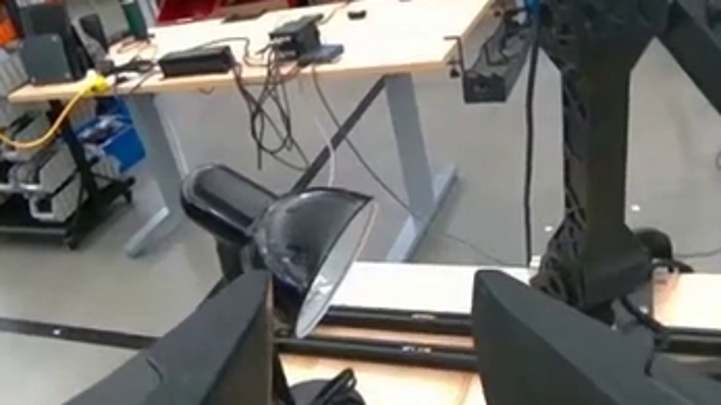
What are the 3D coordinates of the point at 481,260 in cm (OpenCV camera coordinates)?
(40.6, 19.7, 233.3)

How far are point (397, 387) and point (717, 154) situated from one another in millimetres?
2333

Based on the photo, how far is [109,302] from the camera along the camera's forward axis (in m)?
2.62

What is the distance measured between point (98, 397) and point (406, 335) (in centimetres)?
75.6

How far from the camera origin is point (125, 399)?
63 mm

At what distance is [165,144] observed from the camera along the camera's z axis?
297.9 centimetres

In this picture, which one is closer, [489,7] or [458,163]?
[489,7]

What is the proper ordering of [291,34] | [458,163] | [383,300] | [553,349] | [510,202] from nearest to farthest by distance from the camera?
[553,349]
[383,300]
[291,34]
[510,202]
[458,163]

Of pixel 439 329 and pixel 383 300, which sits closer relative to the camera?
pixel 439 329

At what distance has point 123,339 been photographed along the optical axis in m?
2.39

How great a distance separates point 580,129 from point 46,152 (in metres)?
2.85

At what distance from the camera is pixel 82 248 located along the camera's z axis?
305.3cm

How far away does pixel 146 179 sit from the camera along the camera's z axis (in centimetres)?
352.7

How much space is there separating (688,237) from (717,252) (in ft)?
0.36

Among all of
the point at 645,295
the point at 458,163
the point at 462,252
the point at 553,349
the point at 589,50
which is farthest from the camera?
the point at 458,163

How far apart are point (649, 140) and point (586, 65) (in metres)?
2.54

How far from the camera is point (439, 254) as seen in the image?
7.876 feet

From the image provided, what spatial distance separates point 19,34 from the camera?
8.652 feet

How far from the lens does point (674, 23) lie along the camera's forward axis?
421 mm

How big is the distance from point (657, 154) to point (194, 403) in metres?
2.92

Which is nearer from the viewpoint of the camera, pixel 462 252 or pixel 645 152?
pixel 462 252

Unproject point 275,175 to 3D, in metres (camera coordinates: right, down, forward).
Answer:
(-0.425, -0.134, 3.293)

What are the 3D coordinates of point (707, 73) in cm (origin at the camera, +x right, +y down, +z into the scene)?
(20.5, -7.7, 40.9)
